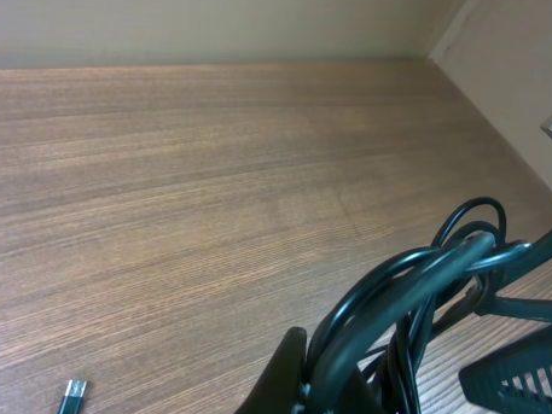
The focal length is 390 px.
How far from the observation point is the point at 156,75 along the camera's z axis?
61.2cm

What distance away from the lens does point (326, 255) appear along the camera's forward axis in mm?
500

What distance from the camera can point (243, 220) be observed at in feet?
1.638

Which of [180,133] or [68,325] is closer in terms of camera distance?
[68,325]

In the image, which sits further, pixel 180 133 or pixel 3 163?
pixel 180 133

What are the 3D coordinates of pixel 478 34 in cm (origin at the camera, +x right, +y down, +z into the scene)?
(43.5, -37.2, 79.7)

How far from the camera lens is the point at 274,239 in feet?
1.620

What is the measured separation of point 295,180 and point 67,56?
36.3cm

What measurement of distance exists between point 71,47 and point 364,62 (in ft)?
1.739

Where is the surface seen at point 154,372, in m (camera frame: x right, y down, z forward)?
(-0.112, 0.154, 0.374)

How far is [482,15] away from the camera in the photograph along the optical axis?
0.780m

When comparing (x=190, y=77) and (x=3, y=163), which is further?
(x=190, y=77)

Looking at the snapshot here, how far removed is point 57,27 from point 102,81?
0.080 metres

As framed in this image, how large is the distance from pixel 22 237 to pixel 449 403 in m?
0.492

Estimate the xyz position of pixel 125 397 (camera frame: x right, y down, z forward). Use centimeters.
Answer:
(-13.2, 16.9, 35.7)

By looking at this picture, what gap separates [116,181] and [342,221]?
0.290 m

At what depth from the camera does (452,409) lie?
0.420 meters

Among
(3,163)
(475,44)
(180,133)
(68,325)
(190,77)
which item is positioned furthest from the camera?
(475,44)

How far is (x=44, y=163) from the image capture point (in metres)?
0.474

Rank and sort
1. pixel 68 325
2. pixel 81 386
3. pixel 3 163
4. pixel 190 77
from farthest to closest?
1. pixel 190 77
2. pixel 3 163
3. pixel 68 325
4. pixel 81 386

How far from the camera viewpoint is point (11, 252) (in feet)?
1.334

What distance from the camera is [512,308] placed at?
214mm

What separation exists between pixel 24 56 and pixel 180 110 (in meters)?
0.207
